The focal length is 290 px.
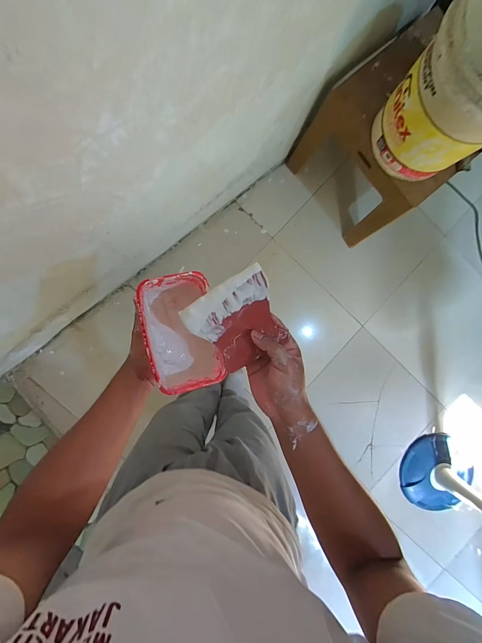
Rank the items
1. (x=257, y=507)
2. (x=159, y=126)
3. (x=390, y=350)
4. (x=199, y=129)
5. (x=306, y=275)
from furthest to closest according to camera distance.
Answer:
(x=390, y=350) → (x=306, y=275) → (x=199, y=129) → (x=159, y=126) → (x=257, y=507)

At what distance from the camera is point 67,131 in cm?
44.4

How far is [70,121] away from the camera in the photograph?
17.09 inches

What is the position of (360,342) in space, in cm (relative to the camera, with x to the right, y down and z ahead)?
(58.7, 10.2, 144.2)

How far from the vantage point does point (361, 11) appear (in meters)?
0.698

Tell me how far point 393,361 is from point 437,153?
101.4cm

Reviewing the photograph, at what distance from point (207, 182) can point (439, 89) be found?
65.8 centimetres

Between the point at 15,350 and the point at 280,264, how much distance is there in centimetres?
114.1

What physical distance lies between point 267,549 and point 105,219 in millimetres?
750

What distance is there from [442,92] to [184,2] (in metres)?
0.564

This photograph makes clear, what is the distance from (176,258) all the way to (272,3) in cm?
95.2

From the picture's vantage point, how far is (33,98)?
1.213ft

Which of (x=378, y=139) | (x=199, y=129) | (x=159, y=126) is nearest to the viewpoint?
(x=159, y=126)

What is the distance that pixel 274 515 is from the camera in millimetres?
519

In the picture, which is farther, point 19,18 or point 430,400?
point 430,400

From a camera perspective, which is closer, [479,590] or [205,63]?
[205,63]

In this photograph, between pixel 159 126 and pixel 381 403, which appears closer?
pixel 159 126

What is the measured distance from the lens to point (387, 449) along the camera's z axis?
4.931ft

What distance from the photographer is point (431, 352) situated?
143.6 cm

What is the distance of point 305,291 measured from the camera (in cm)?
140.0

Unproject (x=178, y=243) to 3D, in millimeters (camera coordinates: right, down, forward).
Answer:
(-289, -357, 1343)

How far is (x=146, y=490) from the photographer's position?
1.613ft

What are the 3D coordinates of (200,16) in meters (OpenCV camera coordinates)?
(-0.059, -0.446, 0.428)
